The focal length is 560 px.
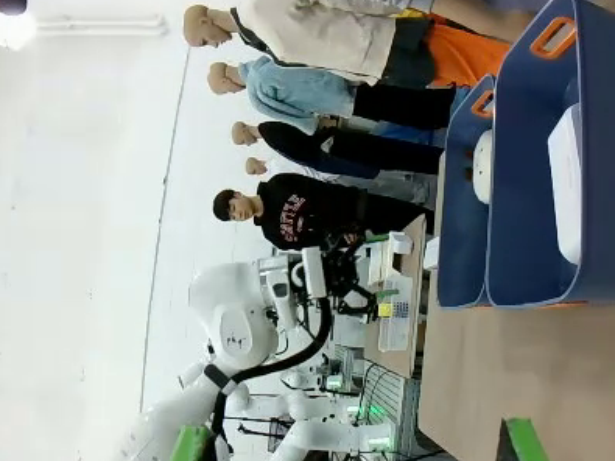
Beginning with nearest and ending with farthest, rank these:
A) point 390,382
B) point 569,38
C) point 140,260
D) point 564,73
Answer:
point 569,38, point 564,73, point 390,382, point 140,260

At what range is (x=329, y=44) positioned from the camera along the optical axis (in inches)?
77.28

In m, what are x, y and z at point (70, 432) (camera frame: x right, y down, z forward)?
(-1.930, 1.577, 4.069)

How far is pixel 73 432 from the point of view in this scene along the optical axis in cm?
407.2

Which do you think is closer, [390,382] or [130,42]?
[390,382]

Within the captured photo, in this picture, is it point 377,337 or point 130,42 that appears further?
point 130,42

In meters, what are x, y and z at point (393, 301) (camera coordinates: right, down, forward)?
(0.339, 0.279, 2.208)

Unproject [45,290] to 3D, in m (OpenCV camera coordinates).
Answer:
(-2.136, 0.448, 4.249)

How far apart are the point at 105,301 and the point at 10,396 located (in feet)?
3.75

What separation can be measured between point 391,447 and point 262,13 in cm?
163.3

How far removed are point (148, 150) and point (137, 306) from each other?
51.11 inches

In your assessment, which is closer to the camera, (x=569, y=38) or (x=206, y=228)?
(x=569, y=38)

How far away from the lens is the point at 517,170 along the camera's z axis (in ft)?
1.92

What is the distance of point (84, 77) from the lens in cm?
462.1

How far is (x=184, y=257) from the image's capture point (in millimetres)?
4515

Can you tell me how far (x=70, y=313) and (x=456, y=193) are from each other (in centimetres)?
413.1

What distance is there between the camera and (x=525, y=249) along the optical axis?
1.868 feet

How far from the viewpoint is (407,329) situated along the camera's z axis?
78.21 inches

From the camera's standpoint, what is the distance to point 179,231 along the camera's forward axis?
454.1 cm

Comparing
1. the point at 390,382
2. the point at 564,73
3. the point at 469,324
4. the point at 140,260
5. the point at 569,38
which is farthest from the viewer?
the point at 140,260

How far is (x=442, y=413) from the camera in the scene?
3.141ft

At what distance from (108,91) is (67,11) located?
0.89 metres

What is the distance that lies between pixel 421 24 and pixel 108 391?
361.6cm
